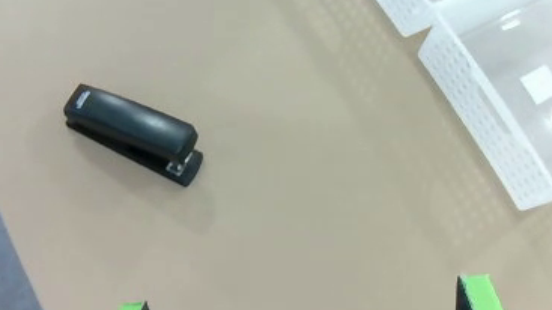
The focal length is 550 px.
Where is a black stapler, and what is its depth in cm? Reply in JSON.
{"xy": [152, 139], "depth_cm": 40.4}
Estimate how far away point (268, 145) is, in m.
0.481
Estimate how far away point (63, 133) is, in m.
0.453
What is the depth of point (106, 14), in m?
0.501
